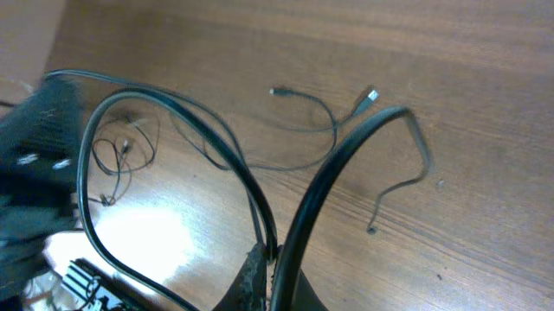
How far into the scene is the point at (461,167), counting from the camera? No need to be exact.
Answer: 0.40 metres.
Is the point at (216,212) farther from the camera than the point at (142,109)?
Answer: No.
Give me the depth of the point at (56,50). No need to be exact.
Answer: 0.77 metres.
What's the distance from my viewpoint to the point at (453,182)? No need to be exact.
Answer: 0.40 metres.
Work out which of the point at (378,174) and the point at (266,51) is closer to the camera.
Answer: The point at (378,174).
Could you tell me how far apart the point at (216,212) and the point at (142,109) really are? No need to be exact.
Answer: 0.30 metres.
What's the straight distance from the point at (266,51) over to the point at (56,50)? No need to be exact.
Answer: 0.64 metres.
